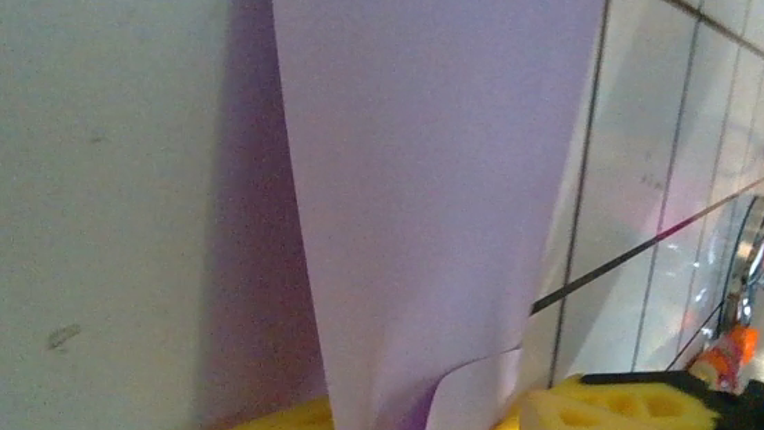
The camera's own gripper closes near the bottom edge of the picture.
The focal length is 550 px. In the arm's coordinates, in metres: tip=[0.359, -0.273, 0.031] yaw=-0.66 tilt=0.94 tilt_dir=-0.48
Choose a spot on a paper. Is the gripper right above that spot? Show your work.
Paper: at (437, 11)
Spot straight below the gripper: (369, 378)
Offset right in the image ≈ 0.023 m
Offset up in the image ≈ 0.067 m
Image right, in the arm's axes = (cos(yaw), sin(yaw)) = (cos(-0.66), sin(-0.66)) = (0.790, -0.613)
Image up, in the arm's axes = (-sin(yaw), cos(yaw)) = (0.613, 0.790)
Move = offset right · image right + offset up · image up = 0.023 · (0.790, -0.613) + 0.067 · (0.613, 0.790) = (0.059, 0.039) m
Goal = tip + move = (0.359, -0.273) + (0.059, 0.039) = (0.418, -0.234) m
Distance to move = √(0.059² + 0.039²) = 0.071 m
Lined up (within 0.02 m)? 0.071 ≥ 0.02, so no
